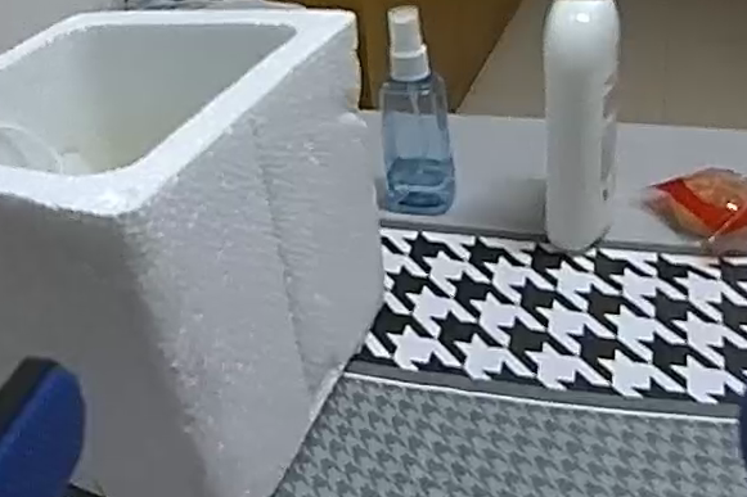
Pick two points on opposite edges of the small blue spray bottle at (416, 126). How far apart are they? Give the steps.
Real size ≈ 13.2 cm
Endpoints: (410, 7), (421, 214)
Apparent size = sqrt((421 - 410)^2 + (214 - 7)^2) = 207 px
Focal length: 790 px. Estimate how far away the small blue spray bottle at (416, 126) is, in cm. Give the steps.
Depth = focal length * real size / apparent size = 790 * 13.2 / 207 = 50.4 cm
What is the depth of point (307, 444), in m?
0.34
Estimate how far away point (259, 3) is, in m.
1.54
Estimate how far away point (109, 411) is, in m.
0.26
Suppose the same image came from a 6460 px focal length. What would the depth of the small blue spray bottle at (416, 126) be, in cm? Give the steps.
Depth = focal length * real size / apparent size = 6460 * 13.2 / 207 = 411.9 cm
